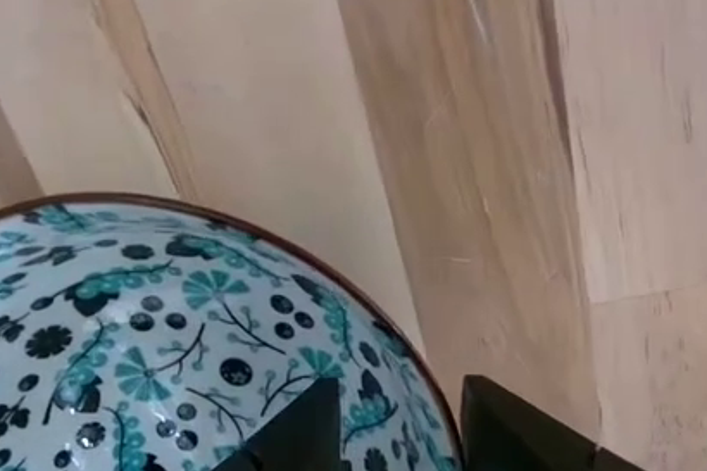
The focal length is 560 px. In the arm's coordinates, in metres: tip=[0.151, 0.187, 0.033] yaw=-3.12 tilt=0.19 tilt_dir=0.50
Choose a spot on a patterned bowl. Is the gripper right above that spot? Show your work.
Patterned bowl: pixel (111, 325)
Where the gripper would land: (424, 288)
Gap right in the picture ≈ -0.083 m
Gap up in the picture ≈ -0.007 m
Picture right, in the arm's axes = (cos(yaw), sin(yaw)) = (cos(-3.12), sin(-3.12)) = (-1.000, -0.022)
Picture up, in the arm's axes = (-sin(yaw), cos(yaw)) = (0.022, -1.000)
Move = gap right · picture right + gap up · picture up = -0.083 · (-1.000, -0.022) + (-0.007) · (0.022, -1.000) = (0.083, 0.009) m
Target = tip + move = (0.151, 0.187) + (0.083, 0.009) = (0.234, 0.196) m
Length of the move = √(0.083² + 0.009²) = 0.083 m
Lined up (within 0.02 m)? 0.083 ≥ 0.02, so no
